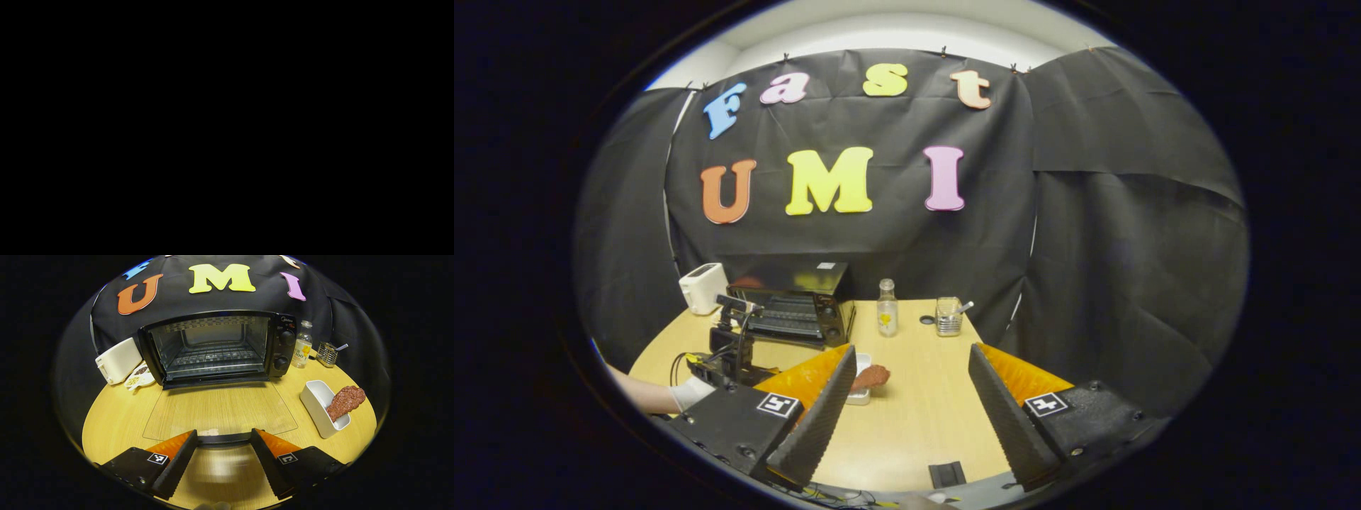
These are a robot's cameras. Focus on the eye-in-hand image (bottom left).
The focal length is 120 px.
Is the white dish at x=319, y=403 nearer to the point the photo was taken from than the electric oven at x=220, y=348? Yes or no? yes
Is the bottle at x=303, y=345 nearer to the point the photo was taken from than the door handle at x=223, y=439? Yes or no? no
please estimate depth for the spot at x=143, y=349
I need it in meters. 0.181
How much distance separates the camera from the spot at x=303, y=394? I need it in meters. 0.201
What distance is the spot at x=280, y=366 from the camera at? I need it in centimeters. 23.1
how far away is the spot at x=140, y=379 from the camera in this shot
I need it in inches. 12.0
